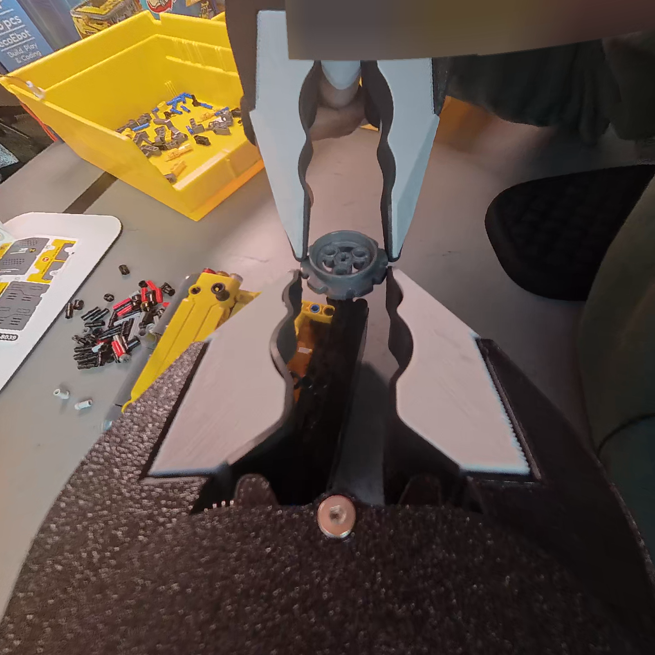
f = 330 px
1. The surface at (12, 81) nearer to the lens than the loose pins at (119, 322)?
No
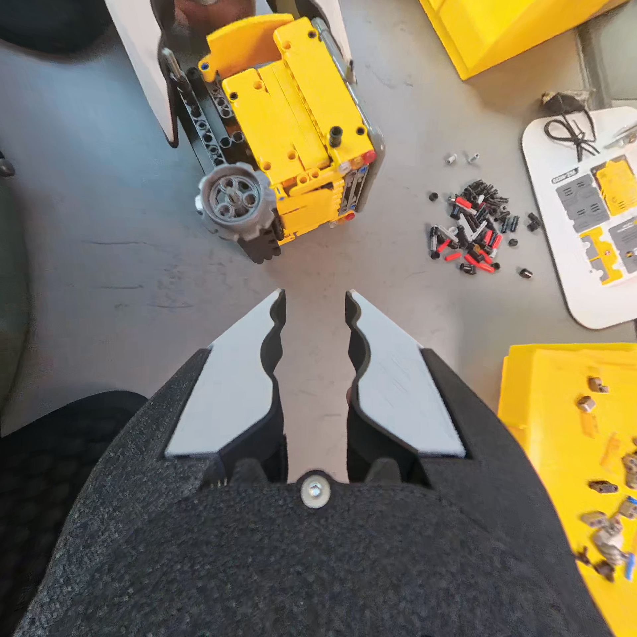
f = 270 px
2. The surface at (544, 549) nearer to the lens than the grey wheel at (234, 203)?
Yes
